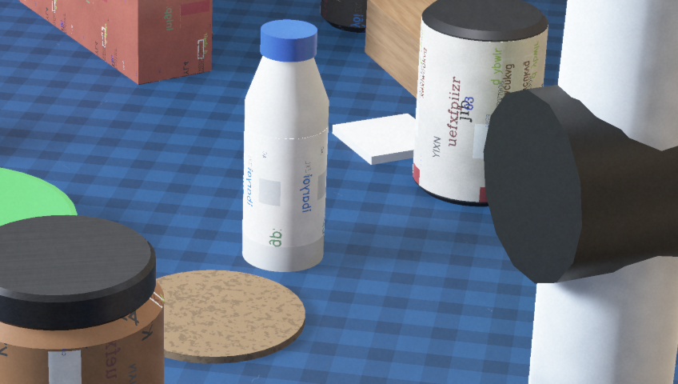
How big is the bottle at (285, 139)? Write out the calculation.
Real span ≈ 13.8 cm
Endpoints: (282, 271), (288, 20)
Apparent span = √((288 − 282)² + (271 − 20)²) = 251 px
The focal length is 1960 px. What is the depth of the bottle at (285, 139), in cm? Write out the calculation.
Depth = focal length × real span / apparent span = 1960 × 13.8 / 251 = 107.8 cm
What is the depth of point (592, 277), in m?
0.768
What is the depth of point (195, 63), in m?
1.339
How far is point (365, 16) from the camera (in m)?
1.420
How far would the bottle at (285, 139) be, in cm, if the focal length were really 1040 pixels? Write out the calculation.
Depth = focal length × real span / apparent span = 1040 × 13.8 / 251 = 57.2 cm
